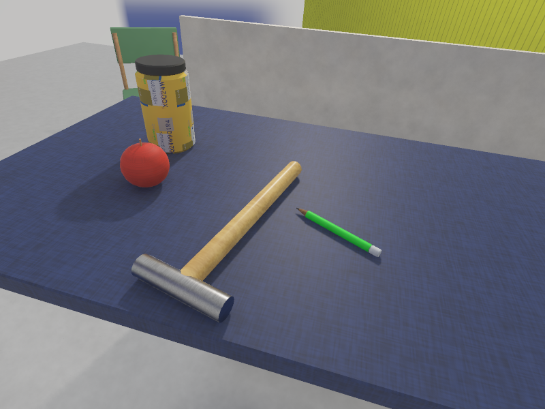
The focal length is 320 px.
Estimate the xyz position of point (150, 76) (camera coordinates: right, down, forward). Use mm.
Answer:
(-188, -197, 486)

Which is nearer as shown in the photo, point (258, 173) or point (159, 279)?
point (159, 279)

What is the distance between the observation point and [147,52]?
86.40 inches

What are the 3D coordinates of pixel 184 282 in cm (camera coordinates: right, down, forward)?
(-8.6, 7.6, 31.0)

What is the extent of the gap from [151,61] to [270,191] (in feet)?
0.93

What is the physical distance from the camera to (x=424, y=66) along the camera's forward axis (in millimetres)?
844

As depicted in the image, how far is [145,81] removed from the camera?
0.49 m

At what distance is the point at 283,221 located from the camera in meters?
0.43

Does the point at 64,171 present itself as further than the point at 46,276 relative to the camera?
Yes

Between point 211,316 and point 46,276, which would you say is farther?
point 46,276

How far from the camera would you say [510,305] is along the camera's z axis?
34.3cm

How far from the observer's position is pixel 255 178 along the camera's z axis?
20.39 inches

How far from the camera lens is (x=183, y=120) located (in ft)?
1.77

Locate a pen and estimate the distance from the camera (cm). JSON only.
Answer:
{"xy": [341, 232], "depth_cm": 40.9}

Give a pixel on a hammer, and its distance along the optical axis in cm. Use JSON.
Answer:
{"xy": [211, 255], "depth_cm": 34.4}

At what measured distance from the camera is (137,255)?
1.214ft

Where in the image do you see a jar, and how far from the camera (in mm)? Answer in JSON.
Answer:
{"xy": [165, 101], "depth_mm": 506}

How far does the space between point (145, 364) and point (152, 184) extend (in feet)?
3.32

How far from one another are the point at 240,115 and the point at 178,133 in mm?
219

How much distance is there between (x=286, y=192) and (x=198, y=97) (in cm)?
72.9
